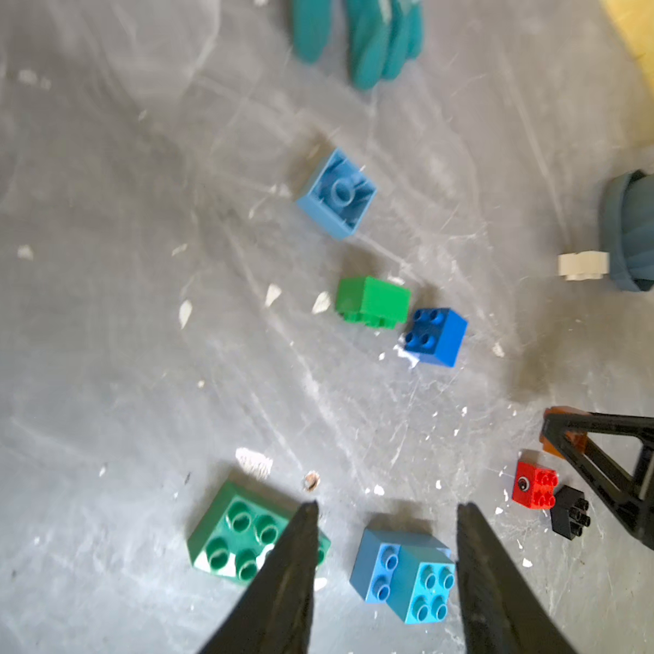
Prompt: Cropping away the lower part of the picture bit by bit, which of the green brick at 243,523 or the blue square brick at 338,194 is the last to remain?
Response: the blue square brick

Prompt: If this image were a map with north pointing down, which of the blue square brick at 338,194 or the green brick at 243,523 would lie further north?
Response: the green brick

